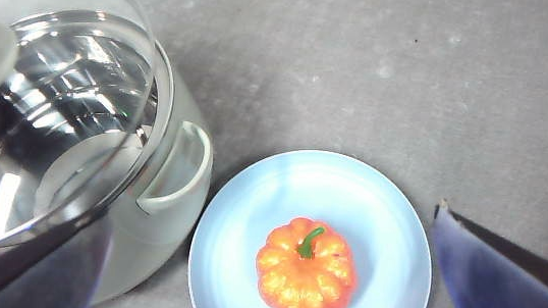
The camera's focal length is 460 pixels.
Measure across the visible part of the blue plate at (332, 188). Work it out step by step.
Physical size ≈ 19.8 cm
Opposite edges: (189, 262), (430, 262)
Size in the image = 430 − 189 = 241 px
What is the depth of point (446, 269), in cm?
12.1
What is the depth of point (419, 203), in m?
0.417
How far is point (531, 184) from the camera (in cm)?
41.1
